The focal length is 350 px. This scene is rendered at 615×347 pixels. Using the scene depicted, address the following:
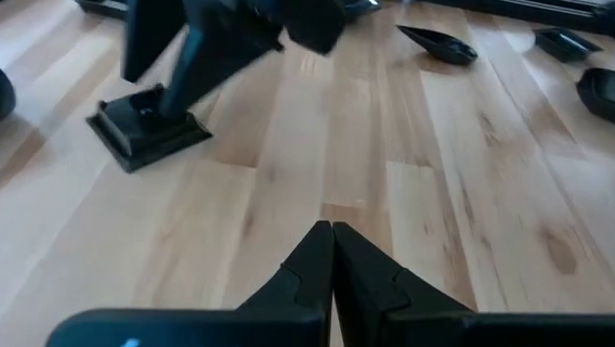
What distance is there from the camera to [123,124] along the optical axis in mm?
223

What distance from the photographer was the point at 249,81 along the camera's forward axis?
302 mm

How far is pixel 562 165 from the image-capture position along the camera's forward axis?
0.937ft

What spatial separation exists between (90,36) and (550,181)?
41.0 cm

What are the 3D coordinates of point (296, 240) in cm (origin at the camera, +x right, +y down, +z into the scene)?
(-0.7, 3.8, 19.8)

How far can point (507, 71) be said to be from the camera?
0.394 meters

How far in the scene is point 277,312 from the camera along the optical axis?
3.5cm

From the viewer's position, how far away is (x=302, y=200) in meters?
0.219

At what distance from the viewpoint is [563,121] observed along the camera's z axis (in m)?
0.334

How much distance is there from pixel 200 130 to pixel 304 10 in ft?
0.393

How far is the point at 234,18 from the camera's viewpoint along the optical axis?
174 mm

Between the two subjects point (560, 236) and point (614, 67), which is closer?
point (560, 236)

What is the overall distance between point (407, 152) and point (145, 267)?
193 mm

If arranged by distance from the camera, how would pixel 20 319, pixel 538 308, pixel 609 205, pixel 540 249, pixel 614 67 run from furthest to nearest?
pixel 614 67 > pixel 609 205 > pixel 540 249 > pixel 538 308 > pixel 20 319

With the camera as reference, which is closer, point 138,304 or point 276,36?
point 138,304

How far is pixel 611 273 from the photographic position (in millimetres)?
215

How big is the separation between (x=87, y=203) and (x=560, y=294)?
0.898 ft

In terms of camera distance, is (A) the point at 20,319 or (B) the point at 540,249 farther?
(B) the point at 540,249

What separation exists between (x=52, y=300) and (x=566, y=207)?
1.045 ft

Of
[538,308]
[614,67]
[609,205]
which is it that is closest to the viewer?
[538,308]

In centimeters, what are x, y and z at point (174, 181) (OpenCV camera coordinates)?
(-8.2, 0.5, 21.4)

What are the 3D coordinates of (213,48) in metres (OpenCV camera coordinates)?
(-0.051, -0.068, 0.191)

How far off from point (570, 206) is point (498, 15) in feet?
1.237
